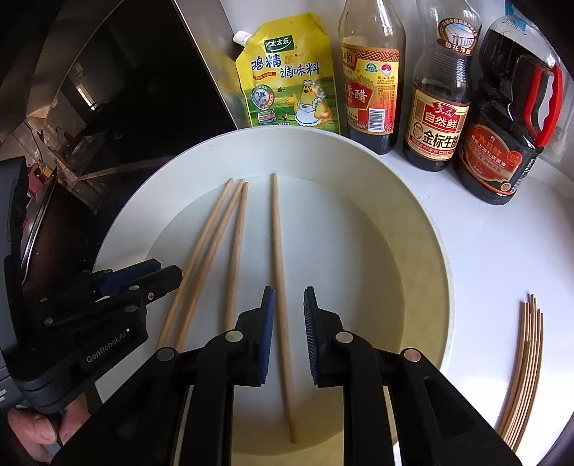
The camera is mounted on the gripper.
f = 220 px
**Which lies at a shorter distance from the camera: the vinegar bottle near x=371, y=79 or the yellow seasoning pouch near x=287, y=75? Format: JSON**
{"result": "vinegar bottle"}

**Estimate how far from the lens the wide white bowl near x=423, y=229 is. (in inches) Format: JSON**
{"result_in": 4.4}

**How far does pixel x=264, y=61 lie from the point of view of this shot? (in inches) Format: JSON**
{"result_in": 8.0}

